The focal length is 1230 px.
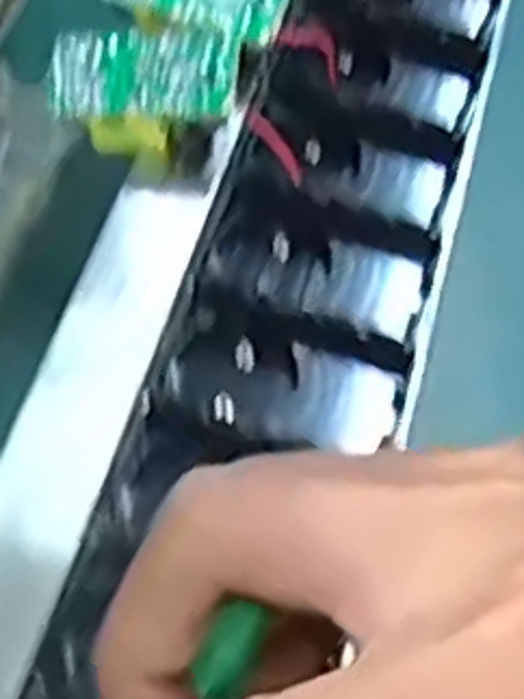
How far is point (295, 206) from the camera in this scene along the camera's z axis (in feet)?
1.30

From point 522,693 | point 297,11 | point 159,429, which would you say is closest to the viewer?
point 522,693

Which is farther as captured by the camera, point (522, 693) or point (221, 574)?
point (221, 574)

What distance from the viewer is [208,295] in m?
0.38

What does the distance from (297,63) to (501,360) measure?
149mm

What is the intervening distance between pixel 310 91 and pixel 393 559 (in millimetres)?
237

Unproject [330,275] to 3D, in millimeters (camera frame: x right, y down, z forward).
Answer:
(22, -25, 407)

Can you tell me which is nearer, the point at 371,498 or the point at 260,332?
the point at 371,498

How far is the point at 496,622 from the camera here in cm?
19.2

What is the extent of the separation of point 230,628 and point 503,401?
301 millimetres

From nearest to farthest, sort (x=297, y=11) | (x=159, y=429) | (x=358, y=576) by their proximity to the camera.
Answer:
(x=358, y=576) → (x=159, y=429) → (x=297, y=11)

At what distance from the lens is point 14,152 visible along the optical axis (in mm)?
472

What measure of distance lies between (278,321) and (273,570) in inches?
6.54

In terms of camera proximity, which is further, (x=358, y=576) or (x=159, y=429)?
(x=159, y=429)

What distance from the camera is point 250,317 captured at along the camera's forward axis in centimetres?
37.7

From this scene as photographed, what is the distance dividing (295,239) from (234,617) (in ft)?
0.68

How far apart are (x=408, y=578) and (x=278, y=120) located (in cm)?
23.4

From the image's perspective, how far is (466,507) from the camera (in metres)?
0.21

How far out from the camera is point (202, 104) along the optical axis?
38.9cm

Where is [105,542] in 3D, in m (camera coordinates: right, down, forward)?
(-0.043, 0.051, 0.338)

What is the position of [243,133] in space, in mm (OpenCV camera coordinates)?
(-6, -71, 400)

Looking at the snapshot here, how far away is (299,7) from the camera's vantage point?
432mm

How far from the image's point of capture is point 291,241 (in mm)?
402
